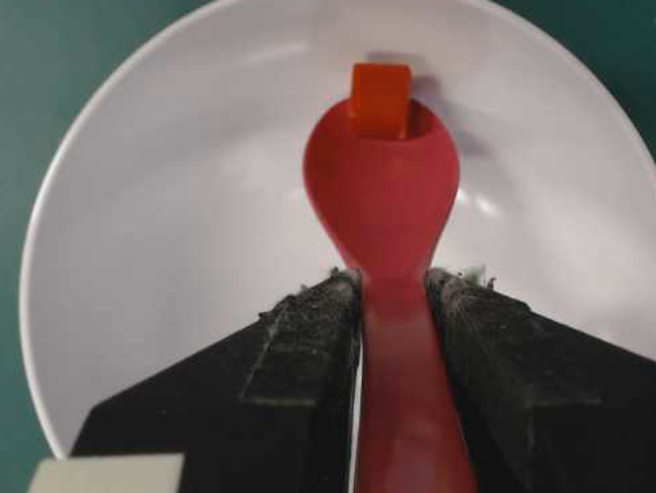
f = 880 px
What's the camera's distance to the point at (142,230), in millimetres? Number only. 235
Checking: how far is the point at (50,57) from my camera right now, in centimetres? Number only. 28.1
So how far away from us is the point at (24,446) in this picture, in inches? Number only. 11.1
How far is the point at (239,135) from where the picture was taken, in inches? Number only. 9.6
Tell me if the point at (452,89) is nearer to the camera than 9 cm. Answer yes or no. no
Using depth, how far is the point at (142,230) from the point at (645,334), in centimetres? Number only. 13.0
